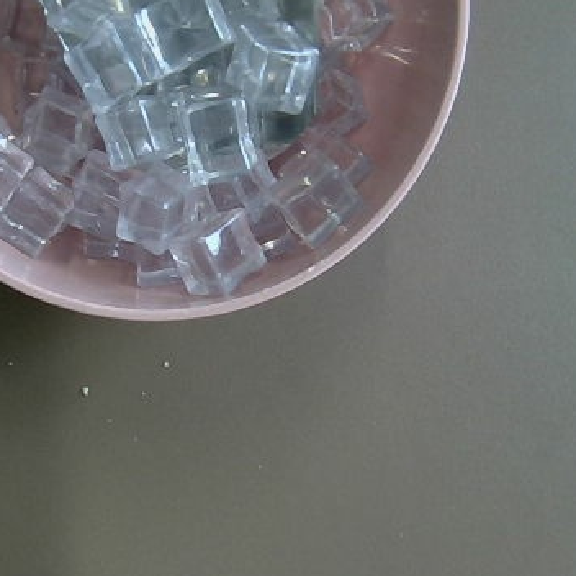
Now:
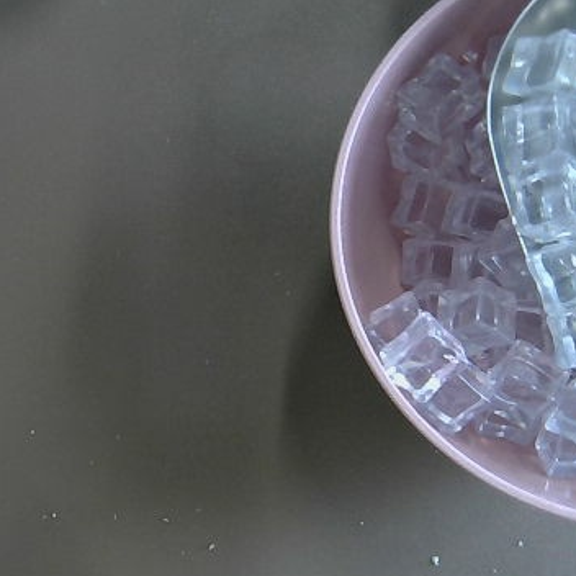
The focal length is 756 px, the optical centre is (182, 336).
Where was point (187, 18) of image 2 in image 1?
out of view
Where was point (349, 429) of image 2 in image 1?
out of view
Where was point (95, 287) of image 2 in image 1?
out of view
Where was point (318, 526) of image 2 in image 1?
out of view
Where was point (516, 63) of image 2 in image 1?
out of view
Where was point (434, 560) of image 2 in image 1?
[84, 391]
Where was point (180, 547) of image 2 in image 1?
out of view
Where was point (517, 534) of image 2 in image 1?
[163, 356]
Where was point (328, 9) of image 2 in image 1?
out of view
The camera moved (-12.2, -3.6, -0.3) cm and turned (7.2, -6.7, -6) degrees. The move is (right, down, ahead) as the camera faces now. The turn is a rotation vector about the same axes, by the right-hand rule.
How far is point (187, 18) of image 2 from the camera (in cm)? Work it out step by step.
In image 1: out of view, so can't triangulate
Depth ≈ 37.5 cm
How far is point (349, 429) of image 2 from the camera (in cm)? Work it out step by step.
In image 1: out of view, so can't triangulate
Depth ≈ 34.7 cm
